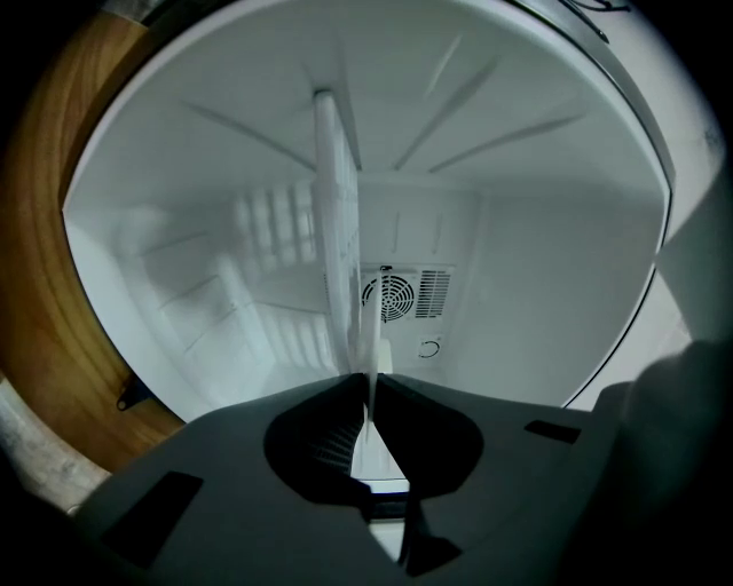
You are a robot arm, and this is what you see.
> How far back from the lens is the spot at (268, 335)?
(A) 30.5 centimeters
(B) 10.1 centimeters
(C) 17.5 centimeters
(A) 30.5 centimeters
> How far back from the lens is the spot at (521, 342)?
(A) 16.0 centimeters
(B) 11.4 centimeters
(A) 16.0 centimeters
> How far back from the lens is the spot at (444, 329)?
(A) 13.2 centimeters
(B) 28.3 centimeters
(B) 28.3 centimeters
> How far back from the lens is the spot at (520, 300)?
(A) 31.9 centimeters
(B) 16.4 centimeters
(B) 16.4 centimeters
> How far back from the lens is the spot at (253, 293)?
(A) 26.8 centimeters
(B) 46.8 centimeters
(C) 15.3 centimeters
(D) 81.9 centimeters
(A) 26.8 centimeters
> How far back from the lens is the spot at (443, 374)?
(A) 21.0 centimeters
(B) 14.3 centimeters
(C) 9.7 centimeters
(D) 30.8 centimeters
(D) 30.8 centimeters
